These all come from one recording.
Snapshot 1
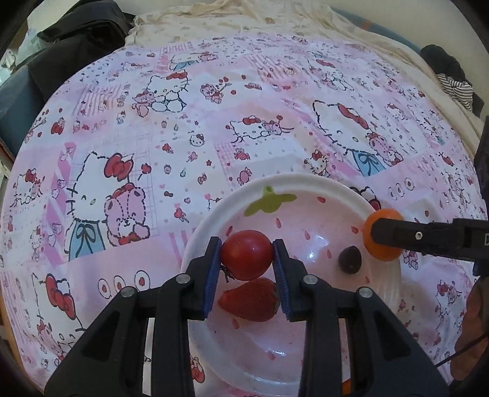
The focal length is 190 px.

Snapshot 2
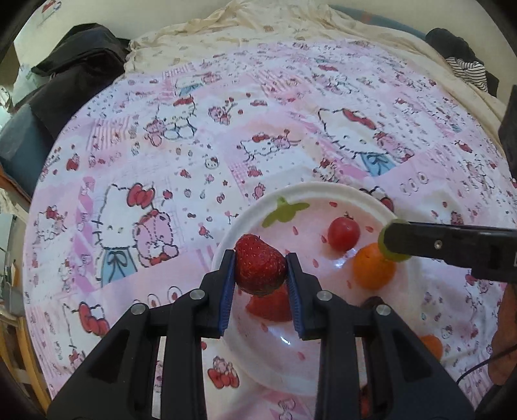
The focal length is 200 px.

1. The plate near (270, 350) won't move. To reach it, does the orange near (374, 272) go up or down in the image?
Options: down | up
down
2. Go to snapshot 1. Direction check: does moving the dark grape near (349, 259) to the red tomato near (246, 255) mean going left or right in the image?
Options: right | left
left
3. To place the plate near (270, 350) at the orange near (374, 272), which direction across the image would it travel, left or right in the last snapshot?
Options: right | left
right
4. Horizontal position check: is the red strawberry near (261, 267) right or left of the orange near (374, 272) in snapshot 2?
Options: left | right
left
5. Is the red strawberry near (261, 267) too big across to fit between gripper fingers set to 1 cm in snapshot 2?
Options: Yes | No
Yes
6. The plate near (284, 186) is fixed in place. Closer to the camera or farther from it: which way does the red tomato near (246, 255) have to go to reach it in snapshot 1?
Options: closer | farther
farther
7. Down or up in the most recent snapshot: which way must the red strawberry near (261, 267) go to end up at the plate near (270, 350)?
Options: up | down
down
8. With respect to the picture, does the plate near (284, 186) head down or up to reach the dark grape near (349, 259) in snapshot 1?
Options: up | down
down
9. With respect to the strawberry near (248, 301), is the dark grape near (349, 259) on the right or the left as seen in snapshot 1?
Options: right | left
right
